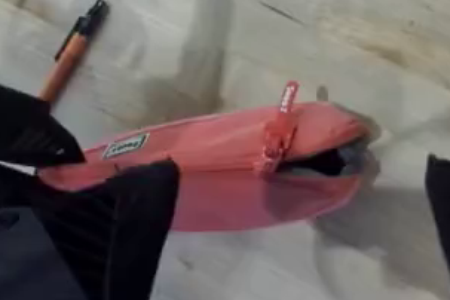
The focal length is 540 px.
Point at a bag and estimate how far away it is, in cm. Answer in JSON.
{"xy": [271, 159], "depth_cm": 31.9}
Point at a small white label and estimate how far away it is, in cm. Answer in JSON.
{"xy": [129, 144], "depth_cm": 39.7}
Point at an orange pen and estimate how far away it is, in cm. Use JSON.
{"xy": [86, 28], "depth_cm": 44.4}
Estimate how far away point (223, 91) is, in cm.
42.8
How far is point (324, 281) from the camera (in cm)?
41.1
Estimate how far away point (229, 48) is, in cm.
42.7
